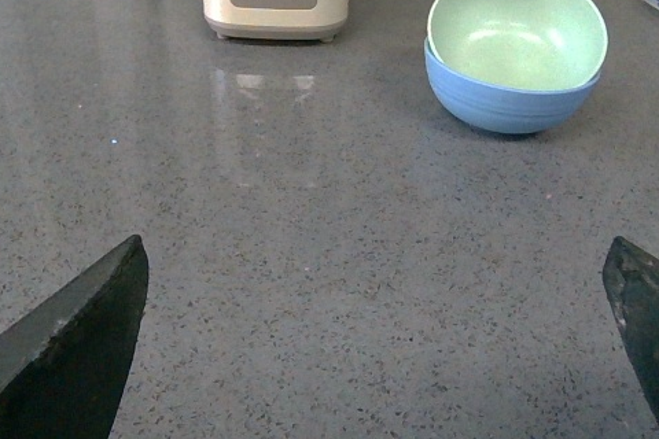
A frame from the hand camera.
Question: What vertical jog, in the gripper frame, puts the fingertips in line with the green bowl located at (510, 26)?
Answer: down 3.2in

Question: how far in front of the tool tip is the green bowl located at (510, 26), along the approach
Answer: 15.0in

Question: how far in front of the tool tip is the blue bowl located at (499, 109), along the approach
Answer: 10.7in

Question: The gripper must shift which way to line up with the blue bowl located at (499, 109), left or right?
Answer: right

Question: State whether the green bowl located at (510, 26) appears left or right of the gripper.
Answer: right

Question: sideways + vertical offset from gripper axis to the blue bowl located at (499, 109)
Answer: right 4.7in; down 4.2in

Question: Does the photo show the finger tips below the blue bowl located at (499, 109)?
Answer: yes

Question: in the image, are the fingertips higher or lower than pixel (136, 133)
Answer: lower

